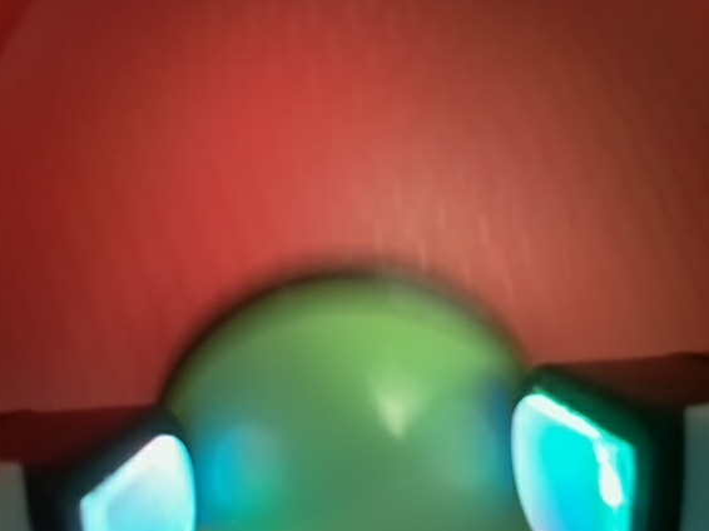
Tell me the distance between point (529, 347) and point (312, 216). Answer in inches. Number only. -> 2.5
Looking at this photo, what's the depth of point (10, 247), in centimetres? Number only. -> 10.0
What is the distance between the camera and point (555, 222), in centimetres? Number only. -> 10.4
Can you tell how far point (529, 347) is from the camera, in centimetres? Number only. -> 10.2
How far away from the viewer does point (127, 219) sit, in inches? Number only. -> 4.0
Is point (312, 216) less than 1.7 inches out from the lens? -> No
